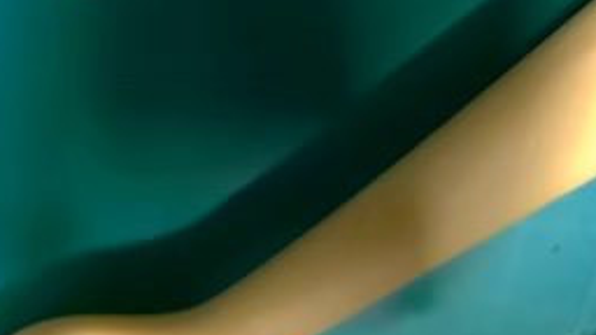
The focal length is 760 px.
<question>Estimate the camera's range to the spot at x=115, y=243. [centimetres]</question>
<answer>10.7 cm</answer>
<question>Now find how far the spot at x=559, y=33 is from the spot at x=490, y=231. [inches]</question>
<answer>1.1 in</answer>
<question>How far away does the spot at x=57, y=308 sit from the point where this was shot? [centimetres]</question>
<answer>11.1 cm</answer>
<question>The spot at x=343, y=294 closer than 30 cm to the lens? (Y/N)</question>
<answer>Y</answer>
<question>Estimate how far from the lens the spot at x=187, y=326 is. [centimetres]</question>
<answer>10.9 cm</answer>
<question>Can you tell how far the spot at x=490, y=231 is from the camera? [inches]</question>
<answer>4.1 in</answer>
